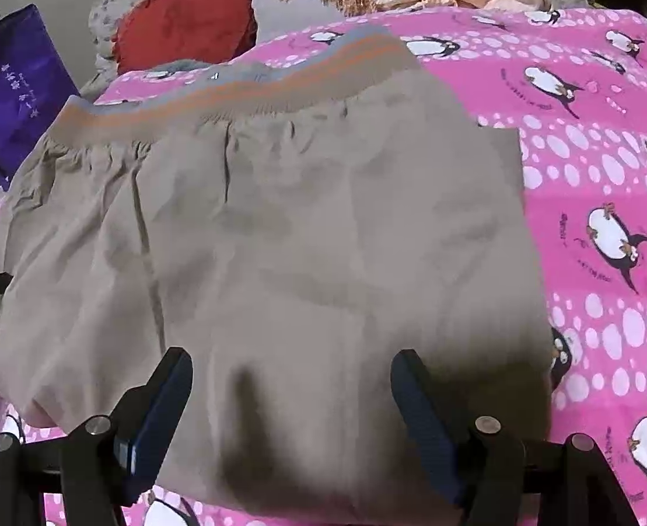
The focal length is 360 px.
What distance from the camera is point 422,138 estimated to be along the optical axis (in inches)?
6.46

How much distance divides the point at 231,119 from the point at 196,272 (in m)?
0.106

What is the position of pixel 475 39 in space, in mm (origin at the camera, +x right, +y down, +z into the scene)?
(148, -206, 268)

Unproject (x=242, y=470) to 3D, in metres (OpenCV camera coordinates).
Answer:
(-0.031, 0.085, 0.126)

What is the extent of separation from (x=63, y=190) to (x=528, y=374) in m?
0.356

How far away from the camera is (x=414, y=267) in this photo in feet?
0.468

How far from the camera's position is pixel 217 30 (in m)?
0.616

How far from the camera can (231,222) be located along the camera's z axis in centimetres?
17.9

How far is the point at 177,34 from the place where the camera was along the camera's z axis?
614 mm

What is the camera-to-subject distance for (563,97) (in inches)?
8.47

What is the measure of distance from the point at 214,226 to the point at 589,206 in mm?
231

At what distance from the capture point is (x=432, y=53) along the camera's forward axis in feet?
0.881

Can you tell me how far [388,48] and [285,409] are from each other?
203 mm

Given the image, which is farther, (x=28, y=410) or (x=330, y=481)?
(x=28, y=410)

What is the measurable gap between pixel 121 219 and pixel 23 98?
1.967 feet

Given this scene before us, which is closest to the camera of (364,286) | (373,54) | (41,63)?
(364,286)

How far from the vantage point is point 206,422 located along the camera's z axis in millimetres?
137

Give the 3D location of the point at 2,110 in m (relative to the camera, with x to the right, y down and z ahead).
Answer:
(-0.603, -0.297, 0.429)

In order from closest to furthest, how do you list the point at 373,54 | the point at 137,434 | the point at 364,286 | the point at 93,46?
the point at 137,434 → the point at 364,286 → the point at 373,54 → the point at 93,46

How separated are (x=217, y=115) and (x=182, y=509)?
24.0cm

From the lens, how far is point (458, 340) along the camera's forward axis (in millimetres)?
125

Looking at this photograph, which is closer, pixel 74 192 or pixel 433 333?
pixel 433 333

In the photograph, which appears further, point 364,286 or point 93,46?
point 93,46
